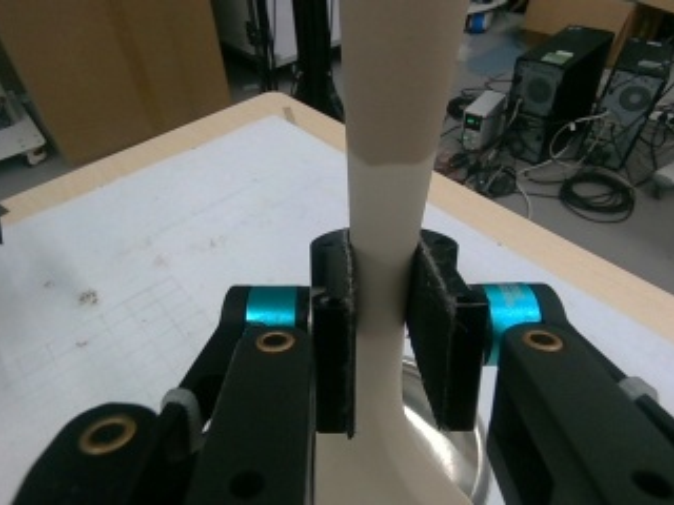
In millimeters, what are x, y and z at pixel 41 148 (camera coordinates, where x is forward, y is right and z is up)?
(1786, -1169, 412)

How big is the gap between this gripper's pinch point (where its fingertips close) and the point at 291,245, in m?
0.360

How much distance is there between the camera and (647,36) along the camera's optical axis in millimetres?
2087

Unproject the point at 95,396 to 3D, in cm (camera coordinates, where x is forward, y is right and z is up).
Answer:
(35.4, -18.8, -11.3)

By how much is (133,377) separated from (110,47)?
1.676 metres

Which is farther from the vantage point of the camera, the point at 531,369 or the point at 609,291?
the point at 609,291

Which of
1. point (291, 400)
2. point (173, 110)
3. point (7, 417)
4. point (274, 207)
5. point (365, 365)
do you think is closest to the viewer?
point (291, 400)

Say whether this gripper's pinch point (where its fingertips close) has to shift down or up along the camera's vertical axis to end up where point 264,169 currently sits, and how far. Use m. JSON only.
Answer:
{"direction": "up", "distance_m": 0.110}

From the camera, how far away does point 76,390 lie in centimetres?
35.9

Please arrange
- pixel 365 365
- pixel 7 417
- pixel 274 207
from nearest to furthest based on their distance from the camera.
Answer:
1. pixel 365 365
2. pixel 7 417
3. pixel 274 207

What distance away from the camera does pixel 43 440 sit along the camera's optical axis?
330 millimetres

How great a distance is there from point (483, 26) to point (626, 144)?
4.673ft

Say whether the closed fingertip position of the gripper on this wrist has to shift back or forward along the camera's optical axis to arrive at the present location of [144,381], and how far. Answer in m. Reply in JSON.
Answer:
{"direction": "forward", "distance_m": 0.249}

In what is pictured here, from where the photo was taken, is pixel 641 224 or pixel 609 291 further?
pixel 641 224

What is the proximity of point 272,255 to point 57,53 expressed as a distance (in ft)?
5.250

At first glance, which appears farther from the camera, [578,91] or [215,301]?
[578,91]

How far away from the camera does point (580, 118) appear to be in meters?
1.482

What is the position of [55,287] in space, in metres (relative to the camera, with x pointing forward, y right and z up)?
(0.442, -0.275, -0.034)

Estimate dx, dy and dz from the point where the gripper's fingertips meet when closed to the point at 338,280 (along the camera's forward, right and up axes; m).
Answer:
(-0.028, -0.008, 0.001)

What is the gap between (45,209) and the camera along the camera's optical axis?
0.550 meters

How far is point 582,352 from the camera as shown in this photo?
6.4cm

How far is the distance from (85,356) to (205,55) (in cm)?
176.1

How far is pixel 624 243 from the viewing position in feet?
4.425

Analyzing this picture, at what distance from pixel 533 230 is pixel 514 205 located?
3.623ft

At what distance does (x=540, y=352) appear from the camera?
64 millimetres

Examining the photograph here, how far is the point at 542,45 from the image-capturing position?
152.5 centimetres

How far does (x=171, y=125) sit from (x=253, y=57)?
559mm
